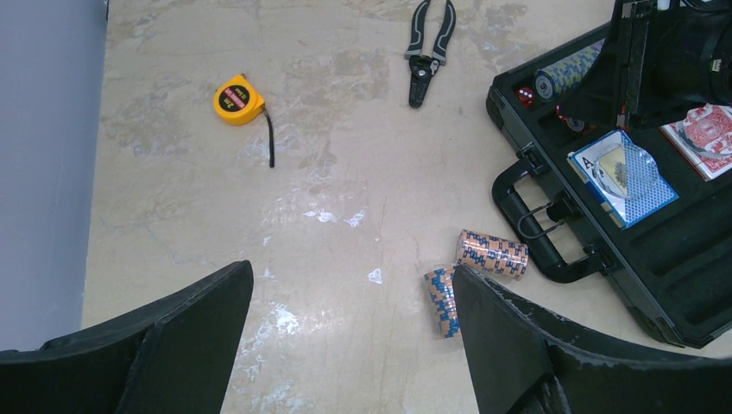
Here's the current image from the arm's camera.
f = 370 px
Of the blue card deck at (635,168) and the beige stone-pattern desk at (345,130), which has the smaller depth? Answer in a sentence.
Weighing the blue card deck at (635,168) against the beige stone-pattern desk at (345,130) for camera distance, the nearer is the blue card deck.
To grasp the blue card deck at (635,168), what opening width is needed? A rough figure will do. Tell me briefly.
The blue card deck at (635,168) is roughly 7 centimetres across.
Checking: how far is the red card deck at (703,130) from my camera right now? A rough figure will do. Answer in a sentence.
The z-distance from the camera to the red card deck at (703,130) is 38 centimetres.
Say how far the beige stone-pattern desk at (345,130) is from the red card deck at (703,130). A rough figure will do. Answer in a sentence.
Measured point to point, the beige stone-pattern desk at (345,130) and the red card deck at (703,130) are 39 centimetres apart.
